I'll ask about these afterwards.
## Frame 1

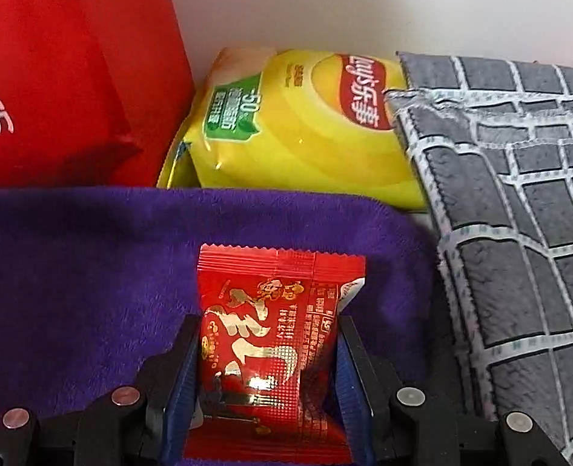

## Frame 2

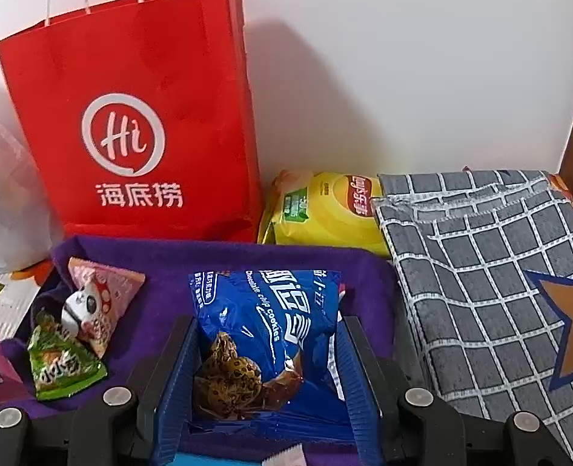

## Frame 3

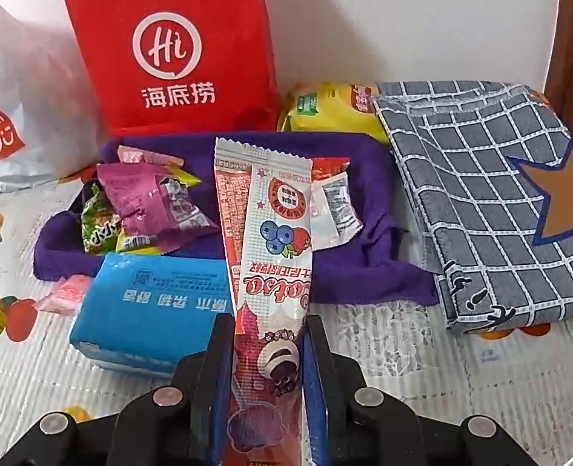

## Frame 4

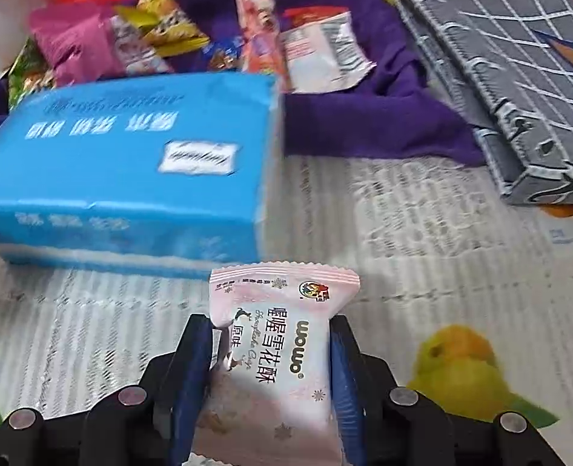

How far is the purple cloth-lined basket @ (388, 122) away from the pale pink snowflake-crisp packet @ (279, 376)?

14.5 cm

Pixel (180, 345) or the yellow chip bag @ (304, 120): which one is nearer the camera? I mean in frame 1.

pixel (180, 345)

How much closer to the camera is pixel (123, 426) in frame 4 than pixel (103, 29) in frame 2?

17.1 cm

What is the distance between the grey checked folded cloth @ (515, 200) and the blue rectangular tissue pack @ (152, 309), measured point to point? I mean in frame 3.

36.5 cm

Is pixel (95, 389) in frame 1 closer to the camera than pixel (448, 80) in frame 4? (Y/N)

Y

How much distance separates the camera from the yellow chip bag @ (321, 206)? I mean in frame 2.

39.2 cm

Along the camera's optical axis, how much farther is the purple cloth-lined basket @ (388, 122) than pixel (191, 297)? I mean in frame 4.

2.9 cm

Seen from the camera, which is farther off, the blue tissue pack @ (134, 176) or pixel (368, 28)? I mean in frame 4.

pixel (368, 28)

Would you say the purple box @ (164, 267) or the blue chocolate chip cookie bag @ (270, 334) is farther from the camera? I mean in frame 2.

the purple box

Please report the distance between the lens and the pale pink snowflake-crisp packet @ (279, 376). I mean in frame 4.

9.9 cm

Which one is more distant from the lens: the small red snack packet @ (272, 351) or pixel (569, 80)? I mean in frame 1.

pixel (569, 80)

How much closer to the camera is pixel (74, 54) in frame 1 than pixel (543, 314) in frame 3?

13.4 cm

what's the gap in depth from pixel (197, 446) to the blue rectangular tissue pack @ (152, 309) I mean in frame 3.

17.4 cm

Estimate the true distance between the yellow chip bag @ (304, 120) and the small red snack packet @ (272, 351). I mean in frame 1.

12.6 cm

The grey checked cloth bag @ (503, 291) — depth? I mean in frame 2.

31.9 cm

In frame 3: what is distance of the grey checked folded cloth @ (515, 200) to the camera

34.6 cm

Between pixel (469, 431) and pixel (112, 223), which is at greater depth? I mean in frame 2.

pixel (112, 223)

